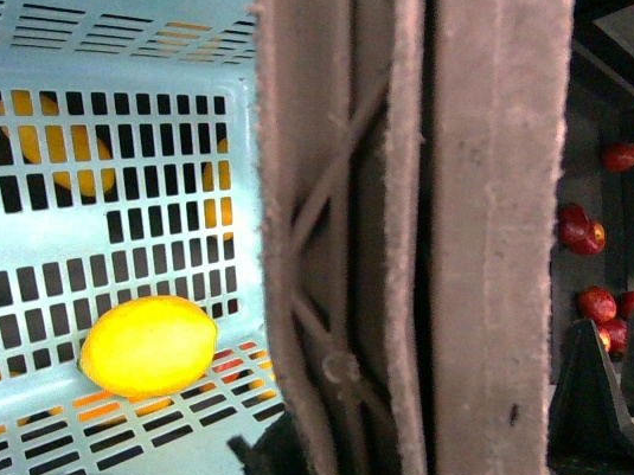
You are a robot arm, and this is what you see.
* **viewer distance to the surface at (x=78, y=154) (cm):** 29.8
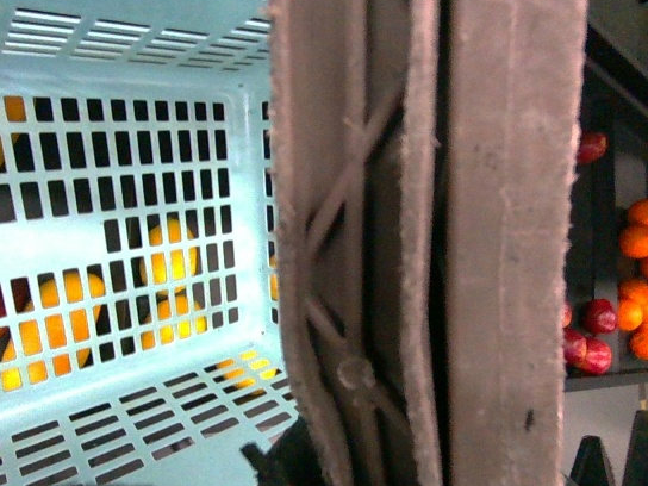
* **viewer distance to the surface at (x=20, y=30) (cm):** 22.1
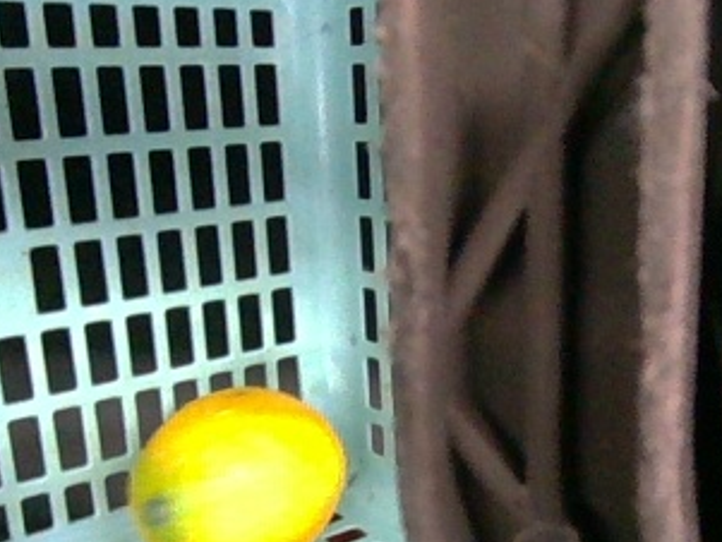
* **viewer distance to the surface at (x=255, y=444) (cm):** 32.2
